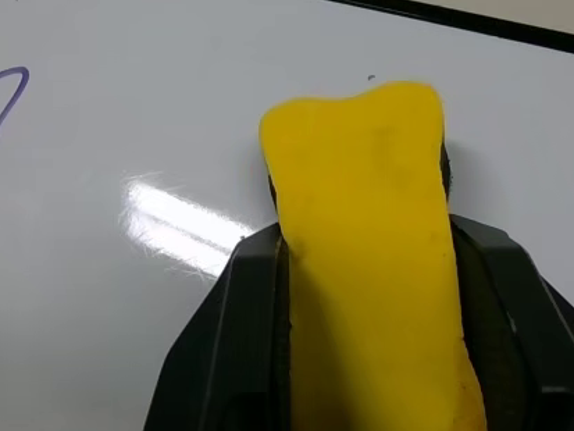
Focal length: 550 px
Find the distance between the yellow eraser at pixel (369, 274) and the camera. (Unit: mm)
88 mm
Find the distance between the point at (312, 171) and the camera. (Unit: mm)
97 mm
Find the distance between the point at (419, 381) and the camera. (Unit: mm)
82 mm
